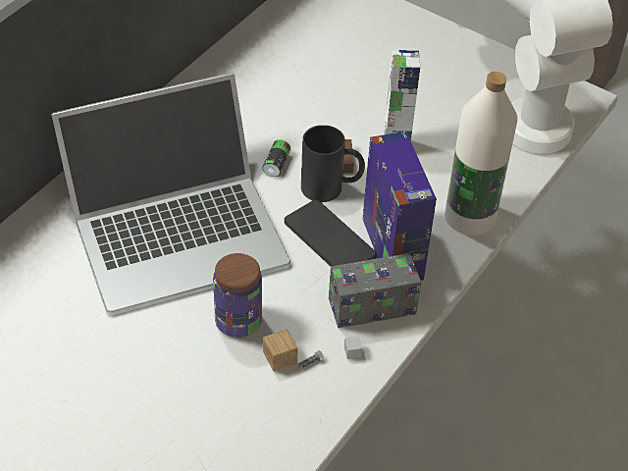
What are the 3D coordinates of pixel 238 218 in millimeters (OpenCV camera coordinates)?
(-126, -29, 2073)

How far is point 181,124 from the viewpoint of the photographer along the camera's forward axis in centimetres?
206.0

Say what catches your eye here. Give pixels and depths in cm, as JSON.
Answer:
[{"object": "mug", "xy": [326, 163], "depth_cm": 205.0}, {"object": "phone", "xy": [328, 235], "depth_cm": 206.0}]

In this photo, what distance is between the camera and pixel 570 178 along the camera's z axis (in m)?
3.320

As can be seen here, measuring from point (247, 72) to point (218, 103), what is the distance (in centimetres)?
28.3

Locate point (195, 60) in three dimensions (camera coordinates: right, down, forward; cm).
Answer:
(-22.5, -33.3, 235.3)

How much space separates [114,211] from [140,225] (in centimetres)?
5.5

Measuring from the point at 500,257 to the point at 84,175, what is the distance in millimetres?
1391

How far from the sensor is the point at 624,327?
299.2 cm

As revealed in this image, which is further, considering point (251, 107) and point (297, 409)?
point (251, 107)

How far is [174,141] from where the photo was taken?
6.779 ft

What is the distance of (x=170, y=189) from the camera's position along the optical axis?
2.093 metres

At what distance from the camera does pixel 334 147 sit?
6.917ft

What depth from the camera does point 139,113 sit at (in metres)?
2.029

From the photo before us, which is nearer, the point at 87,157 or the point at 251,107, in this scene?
the point at 87,157

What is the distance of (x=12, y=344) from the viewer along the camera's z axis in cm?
190.0

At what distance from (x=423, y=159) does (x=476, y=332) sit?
0.874 m

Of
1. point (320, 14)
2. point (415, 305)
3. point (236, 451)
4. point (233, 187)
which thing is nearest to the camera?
point (236, 451)
